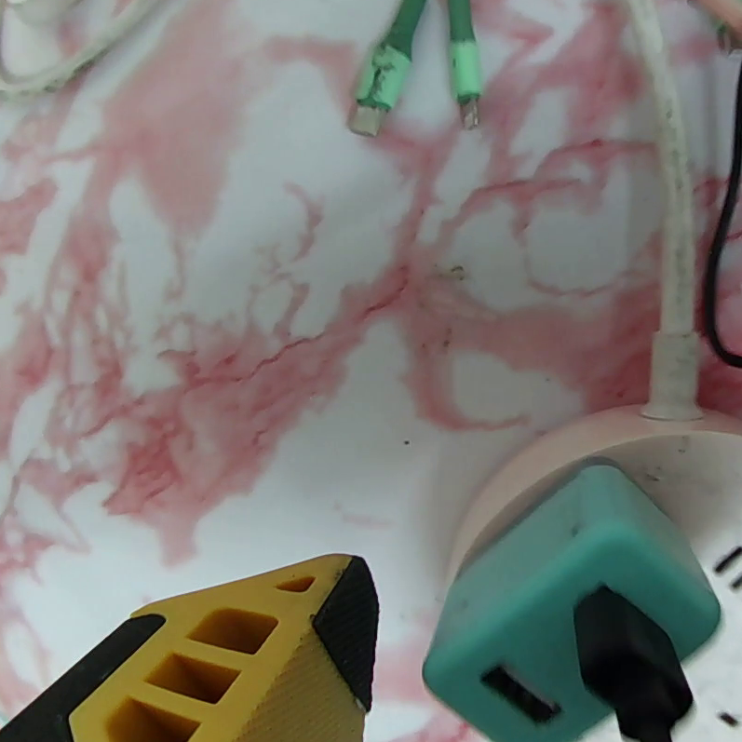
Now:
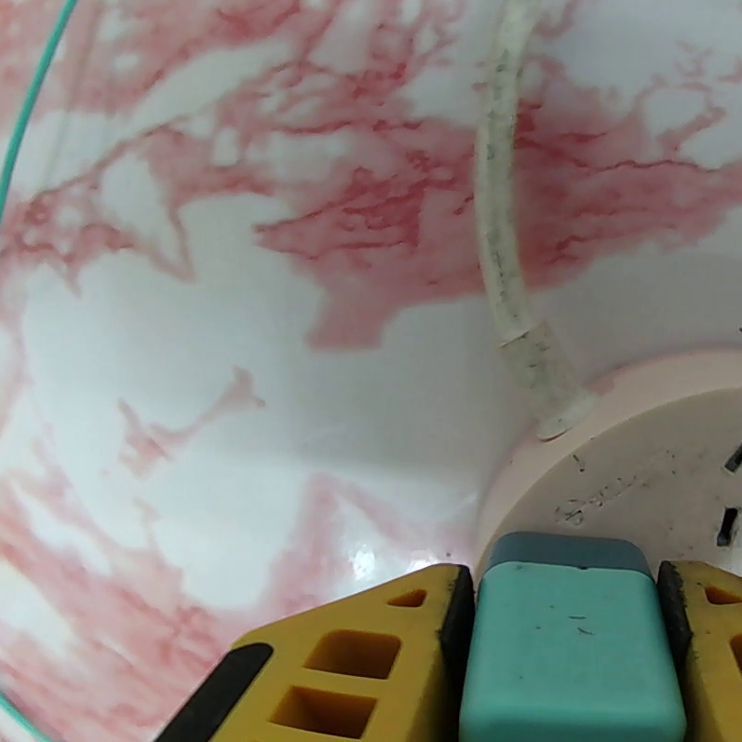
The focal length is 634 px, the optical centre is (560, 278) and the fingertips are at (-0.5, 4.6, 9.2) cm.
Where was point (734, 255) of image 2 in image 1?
[368, 390]
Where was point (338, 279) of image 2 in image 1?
[157, 518]
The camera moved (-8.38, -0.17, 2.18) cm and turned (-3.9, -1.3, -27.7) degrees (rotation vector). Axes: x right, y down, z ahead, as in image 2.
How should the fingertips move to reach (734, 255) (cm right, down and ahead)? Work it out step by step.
Same point in image 1: (368, 390)
Lens distortion: small
Without the rotation = (368, 390) rotated by (3.9, 1.3, 27.7) degrees = (364, 250)
Shift in x = 364 - 734 = -370 px
Pixels from centre = 364 - 560 = -196 px
Depth = (focal length * move right - pixels from centre * move ahead) / shift = (634 * (-8.38) - (-196) * 2.18) / (-370) = (-5312.92 - (-427.28)) / (-370) = -4885.64 / (-370) = 13.2 cm
Right of the camera = (x - centre x) * depth / focal length = (734 - 560) * 13.2 / 634 = 3.6 cm
Down from the camera = (y - centre y) * depth / focal length = (255 - 278) * 13.2 / 634 = -0.5 cm
Offset = (right, down, depth) - fingertips = (3.6, -0.5, 13.2) - (-0.5, 4.6, 9.2) = (4.1, -5.1, 4.0) cm
If I closed now, would that point be between the fingertips? no
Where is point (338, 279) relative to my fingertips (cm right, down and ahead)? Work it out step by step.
Same point in image 1: (157, 518)
Lens distortion: too large to triangulate
Estimated depth ~ 12.5 cm
Right of the camera ~ -4.6 cm
Down from the camera ~ 0.0 cm
Offset = (right, down, depth) - fingertips = (-4.6, 0.0, 12.5) - (-0.5, 4.6, 9.2) = (-4.1, -4.6, 3.3) cm
If I closed now, would that point be between the fingertips? no
